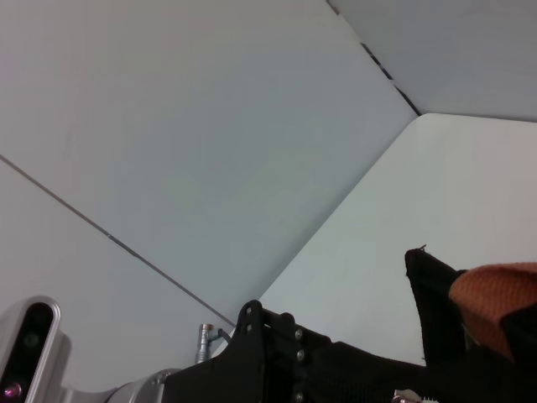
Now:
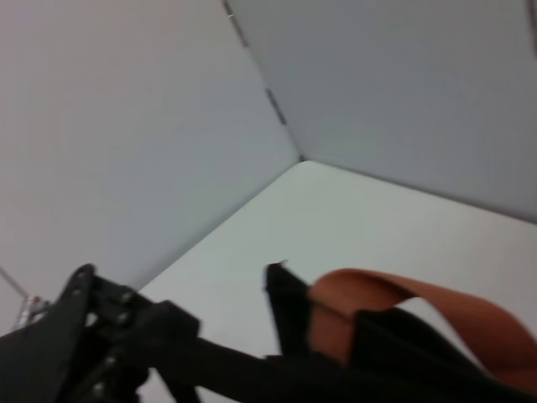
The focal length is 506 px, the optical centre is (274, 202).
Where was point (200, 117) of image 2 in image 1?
[305, 96]
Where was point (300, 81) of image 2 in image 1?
[401, 34]
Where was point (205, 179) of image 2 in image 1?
[321, 155]
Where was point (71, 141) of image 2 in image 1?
[192, 147]
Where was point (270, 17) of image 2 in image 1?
out of view
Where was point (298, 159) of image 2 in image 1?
[412, 114]
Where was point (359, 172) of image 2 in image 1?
[484, 115]
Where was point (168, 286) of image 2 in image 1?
[305, 266]
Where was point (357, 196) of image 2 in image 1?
[486, 141]
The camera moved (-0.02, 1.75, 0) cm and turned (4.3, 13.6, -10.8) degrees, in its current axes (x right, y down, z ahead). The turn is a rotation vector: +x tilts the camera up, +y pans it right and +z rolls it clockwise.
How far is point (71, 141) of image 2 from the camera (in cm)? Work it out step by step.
Match in image 1: (192, 147)
Lens distortion: small
Without the rotation = (192, 147) rotated by (-4.3, -13.6, 10.8) degrees = (72, 156)
Disparity in y = 156 - 141 = 15 px
Pixels from centre = 156 - 202 = -46 px
Depth = (focal length × move down - pixels from centre × move ahead) / disparity = (506 × 1.75 - (-46) × 0) / 15 = (885.5 - 0) / 15 = 885.5 / 15 = 59.0 cm
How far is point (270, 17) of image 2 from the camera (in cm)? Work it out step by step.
Match in image 1: out of view, so can't triangulate
Depth ≈ 59.4 cm
